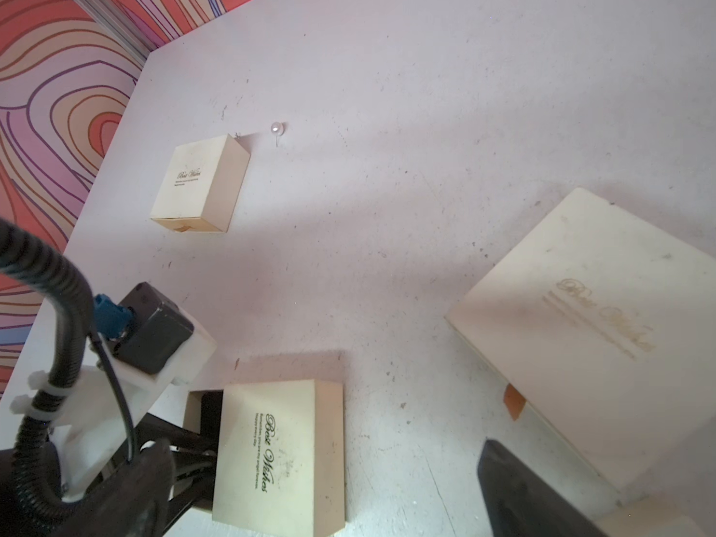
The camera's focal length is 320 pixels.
Counting only the direction the gripper points, the larger cream box @ (x=604, y=325) is ahead of the jaw tips by 6 cm.
